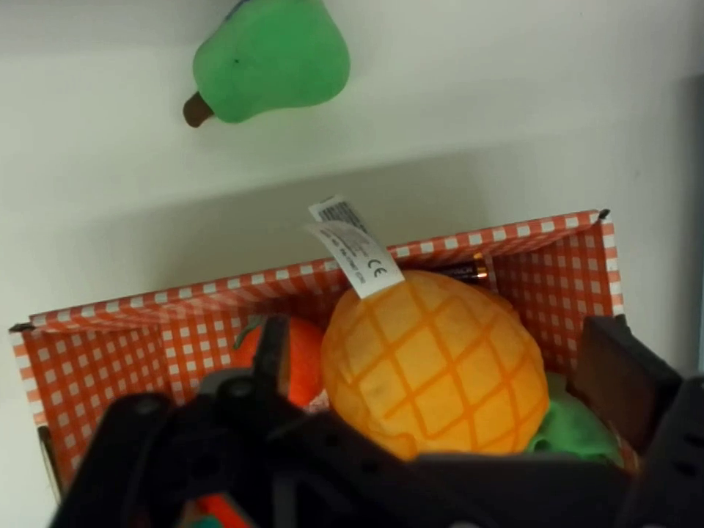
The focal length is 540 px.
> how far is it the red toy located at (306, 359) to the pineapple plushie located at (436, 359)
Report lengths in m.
That's roughly 0.085 m.
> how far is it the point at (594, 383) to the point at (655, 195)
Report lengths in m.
That's roughly 0.235 m.
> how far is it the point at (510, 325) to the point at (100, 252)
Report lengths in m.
That's roughly 0.240 m.
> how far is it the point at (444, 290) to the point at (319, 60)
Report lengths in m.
That's roughly 0.132 m.
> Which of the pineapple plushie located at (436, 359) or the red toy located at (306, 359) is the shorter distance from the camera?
That would be the pineapple plushie.
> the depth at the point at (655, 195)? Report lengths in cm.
I'd say 34.0 cm.
